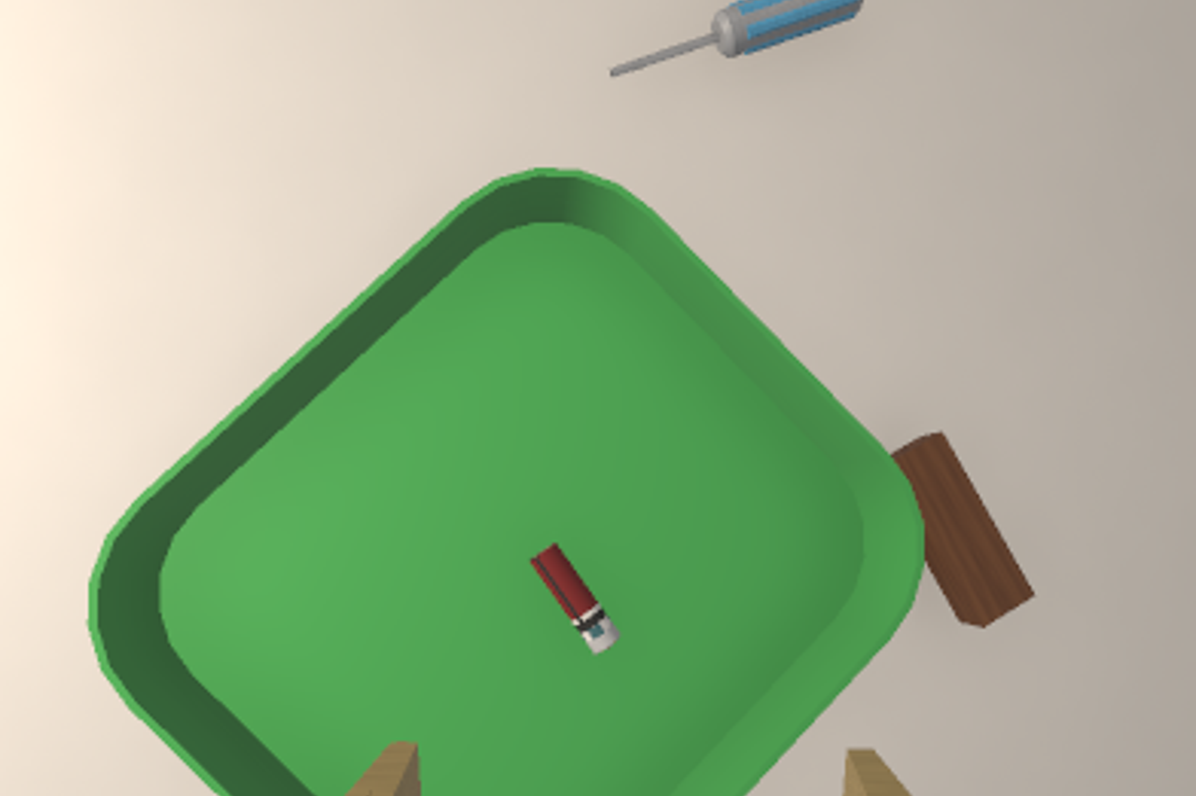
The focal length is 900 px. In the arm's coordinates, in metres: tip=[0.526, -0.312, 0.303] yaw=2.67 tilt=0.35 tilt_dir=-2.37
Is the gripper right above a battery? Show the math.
Battery: at (575, 599)
Going straight down, the gripper lands at: (560, 606)
Gap right in the picture: about 0.006 m
Gap up in the picture: about 0.004 m
Picture right, in the arm's axes = (cos(yaw), sin(yaw)) = (cos(2.67), sin(2.67)) = (-0.891, 0.454)
Picture up, in the arm's axes = (-sin(yaw), cos(yaw)) = (-0.454, -0.891)
Move = gap right * picture right + gap up * picture up = 0.006 * (-0.891, 0.454) + 0.004 * (-0.454, -0.891) = (-0.007, -0.001) m
New position = tip + move = (0.526, -0.312) + (-0.007, -0.001) = (0.519, -0.313) m
Length of the move = sqrt((-0.007)^2 + (-0.001)^2) = 0.007 m
Lined up (within 0.02 m)? 0.007 < 0.02, so yes
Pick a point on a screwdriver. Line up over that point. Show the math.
Screwdriver: at (773, 16)
Going straight down, the gripper lands at: (560, 606)
Gap right in the picture: about 0.091 m
Gap up in the picture: about 0.269 m
Picture right, in the arm's axes = (cos(yaw), sin(yaw)) = (cos(2.67), sin(2.67)) = (-0.891, 0.454)
Picture up, in the arm's axes = (-sin(yaw), cos(yaw)) = (-0.454, -0.891)
Move = gap right * picture right + gap up * picture up = 0.091 * (-0.891, 0.454) + 0.269 * (-0.454, -0.891) = (-0.203, -0.198) m
New position = tip + move = (0.526, -0.312) + (-0.203, -0.198) = (0.323, -0.510) m
Length of the move = sqrt((-0.203)^2 + (-0.198)^2) = 0.284 m
Lined up before moving (within 0.02 m)? 0.284 >= 0.02, so no
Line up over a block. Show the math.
Block: at (962, 535)
Going straight down, the gripper lands at: (560, 606)
Gap right in the picture: about 0.179 m
Gap up in the picture: about 0.035 m
Picture right, in the arm's axes = (cos(yaw), sin(yaw)) = (cos(2.67), sin(2.67)) = (-0.891, 0.454)
Picture up, in the arm's axes = (-sin(yaw), cos(yaw)) = (-0.454, -0.891)
Move = gap right * picture right + gap up * picture up = 0.179 * (-0.891, 0.454) + 0.035 * (-0.454, -0.891) = (-0.175, 0.050) m
New position = tip + move = (0.526, -0.312) + (-0.175, 0.050) = (0.351, -0.262) m
Length of the move = sqrt((-0.175)^2 + 0.050^2) = 0.182 m
Lined up before moving (within 0.02 m)? 0.182 >= 0.02, so no
